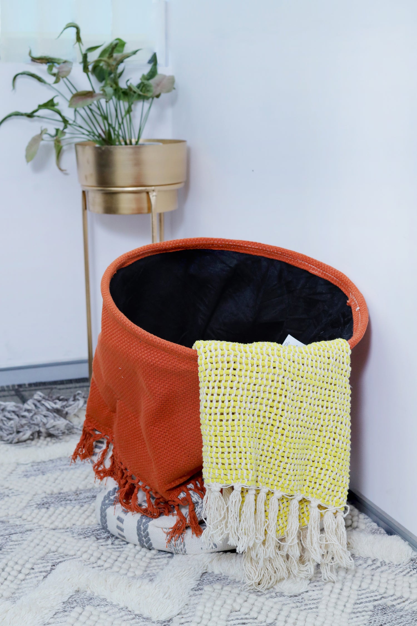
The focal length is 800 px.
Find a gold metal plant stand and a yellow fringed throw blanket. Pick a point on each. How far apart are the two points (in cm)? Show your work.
Gold metal plant stand: pixel (128, 189), depth ≈ 183.0 cm
Yellow fringed throw blanket: pixel (276, 454), depth ≈ 123.8 cm
Difference across the image ≈ 57.6 cm
Depth difference = 183.0 - 123.8 = 59.2 cm
Total distance = sqrt(difference across the image^2 + depth difference^2) = sqrt(57.6^2 + 59.2^2) = 82.6 cm
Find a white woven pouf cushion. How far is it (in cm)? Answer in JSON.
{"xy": [148, 524], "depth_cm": 137.7}
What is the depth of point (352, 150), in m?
1.392
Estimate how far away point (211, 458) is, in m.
1.213
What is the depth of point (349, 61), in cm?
137.0
